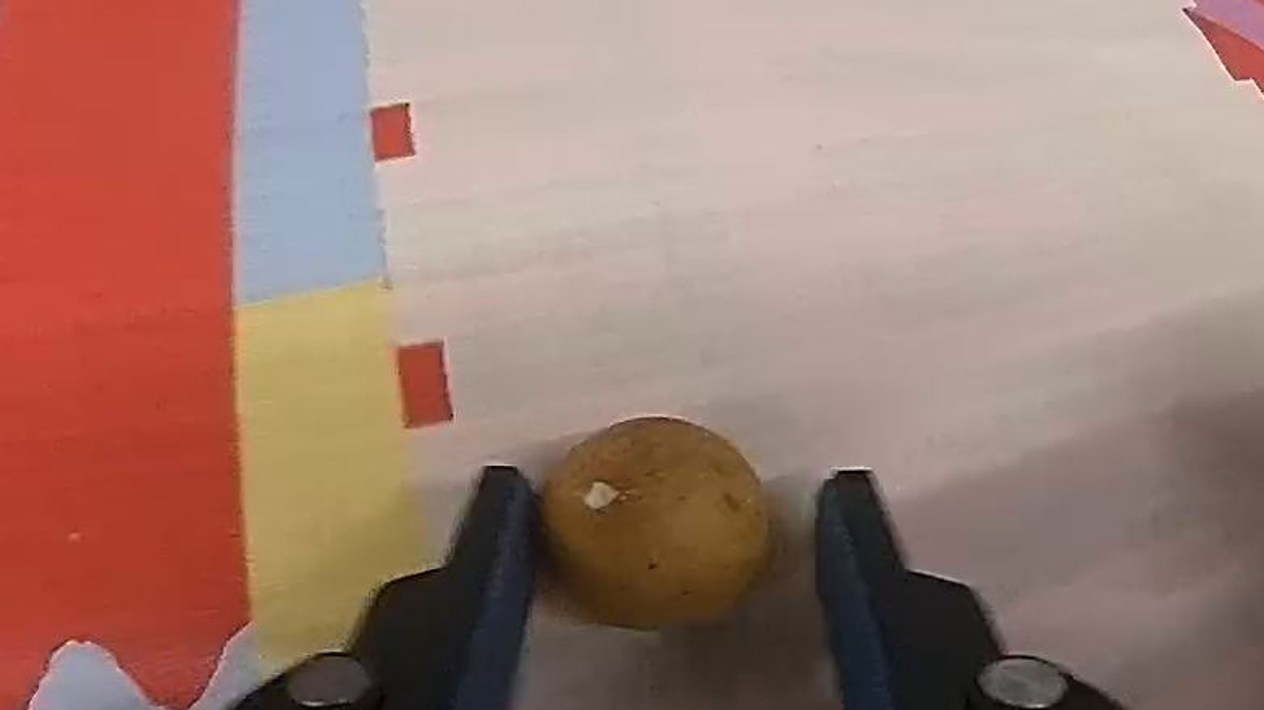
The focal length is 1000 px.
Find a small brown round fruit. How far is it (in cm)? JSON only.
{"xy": [658, 523], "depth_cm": 10.5}
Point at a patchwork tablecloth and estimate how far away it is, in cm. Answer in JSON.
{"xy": [784, 151], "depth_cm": 17.2}
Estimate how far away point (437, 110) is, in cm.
16.9
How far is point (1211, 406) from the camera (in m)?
0.150
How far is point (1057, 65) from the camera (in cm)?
19.5
